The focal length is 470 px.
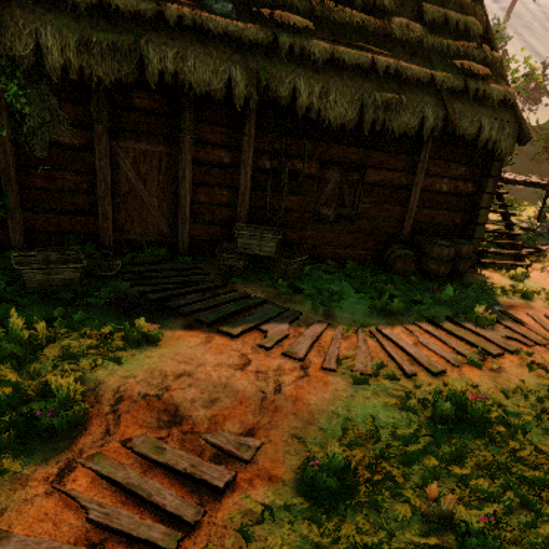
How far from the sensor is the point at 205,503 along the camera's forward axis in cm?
447

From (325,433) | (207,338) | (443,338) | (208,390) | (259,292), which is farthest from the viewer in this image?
(259,292)

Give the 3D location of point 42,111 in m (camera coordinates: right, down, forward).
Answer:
(-3.69, -2.53, 8.83)

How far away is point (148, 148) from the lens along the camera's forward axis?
9528 mm

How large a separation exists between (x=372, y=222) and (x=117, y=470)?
8.15 m

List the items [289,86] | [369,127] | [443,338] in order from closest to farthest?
[443,338]
[289,86]
[369,127]

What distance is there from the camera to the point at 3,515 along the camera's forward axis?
4.21 meters

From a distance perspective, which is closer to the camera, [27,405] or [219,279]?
[27,405]

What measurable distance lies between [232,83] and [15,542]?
7.67 meters

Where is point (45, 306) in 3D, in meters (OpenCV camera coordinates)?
(-3.23, 0.53, 7.26)

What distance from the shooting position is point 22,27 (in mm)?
8142

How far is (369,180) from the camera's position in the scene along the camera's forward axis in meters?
10.8

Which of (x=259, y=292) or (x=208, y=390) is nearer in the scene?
(x=208, y=390)

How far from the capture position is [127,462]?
487cm

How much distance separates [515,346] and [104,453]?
21.5 ft

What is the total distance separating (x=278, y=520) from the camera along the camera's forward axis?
431cm

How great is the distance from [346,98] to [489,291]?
203 inches

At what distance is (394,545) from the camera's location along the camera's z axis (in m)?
3.99

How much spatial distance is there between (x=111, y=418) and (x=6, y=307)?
8.89 feet

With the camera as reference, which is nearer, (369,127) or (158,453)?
(158,453)

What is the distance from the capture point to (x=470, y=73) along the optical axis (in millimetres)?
11094

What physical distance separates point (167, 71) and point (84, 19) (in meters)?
1.32

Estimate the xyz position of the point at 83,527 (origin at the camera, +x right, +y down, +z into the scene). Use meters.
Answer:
(-1.70, 2.28, 4.16)
